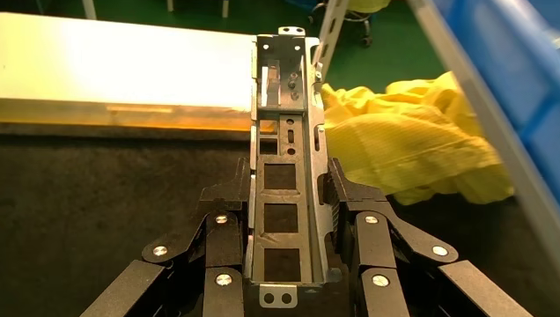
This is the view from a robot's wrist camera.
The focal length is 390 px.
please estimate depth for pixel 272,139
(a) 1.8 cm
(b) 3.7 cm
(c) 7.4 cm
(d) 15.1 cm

(d) 15.1 cm

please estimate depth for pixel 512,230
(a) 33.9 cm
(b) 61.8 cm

(b) 61.8 cm

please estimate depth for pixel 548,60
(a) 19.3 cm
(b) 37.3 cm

(a) 19.3 cm

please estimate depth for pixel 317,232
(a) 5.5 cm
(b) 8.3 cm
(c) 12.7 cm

(c) 12.7 cm

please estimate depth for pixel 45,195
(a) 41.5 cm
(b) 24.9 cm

(a) 41.5 cm

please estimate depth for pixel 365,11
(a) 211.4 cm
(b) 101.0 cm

(a) 211.4 cm

